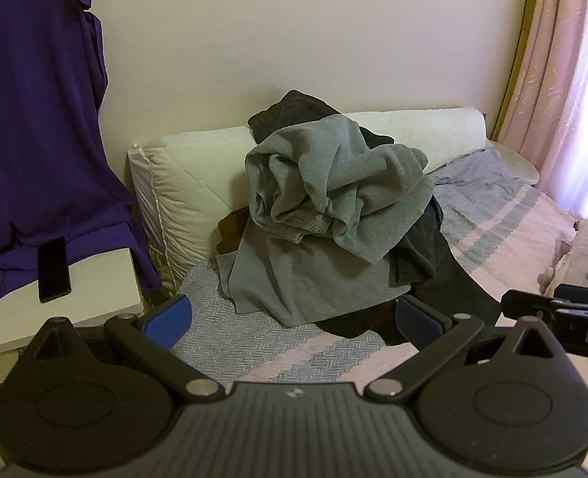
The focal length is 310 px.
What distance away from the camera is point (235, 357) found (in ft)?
1.879

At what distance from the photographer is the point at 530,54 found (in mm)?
1196

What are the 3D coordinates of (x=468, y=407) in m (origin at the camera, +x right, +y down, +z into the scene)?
(0.037, 0.036, 0.052)

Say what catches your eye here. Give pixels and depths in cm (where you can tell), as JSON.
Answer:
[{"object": "quilted white pillow", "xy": [177, 191], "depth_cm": 66.9}, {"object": "purple shirt", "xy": [30, 124]}, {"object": "glossy pink curtain", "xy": [575, 81]}, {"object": "plain cream wall", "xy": [303, 31], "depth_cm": 70.6}]

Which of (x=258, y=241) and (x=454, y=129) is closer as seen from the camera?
(x=258, y=241)

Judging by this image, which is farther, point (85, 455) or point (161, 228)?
point (161, 228)

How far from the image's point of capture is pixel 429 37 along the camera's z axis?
92.2cm

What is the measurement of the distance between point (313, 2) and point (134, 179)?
0.654 metres

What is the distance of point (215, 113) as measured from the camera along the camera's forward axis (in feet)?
2.419

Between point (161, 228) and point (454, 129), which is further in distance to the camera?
point (454, 129)

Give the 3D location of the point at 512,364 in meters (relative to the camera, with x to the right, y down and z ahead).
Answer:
(0.056, 0.033, 0.061)

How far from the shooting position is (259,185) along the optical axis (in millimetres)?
613

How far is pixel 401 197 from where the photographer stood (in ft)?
1.736

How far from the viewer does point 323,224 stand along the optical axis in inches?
22.14

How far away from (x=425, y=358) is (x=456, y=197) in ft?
3.566

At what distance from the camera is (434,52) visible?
98.1cm

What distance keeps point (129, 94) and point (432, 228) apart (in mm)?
754

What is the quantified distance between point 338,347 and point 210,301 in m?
0.293
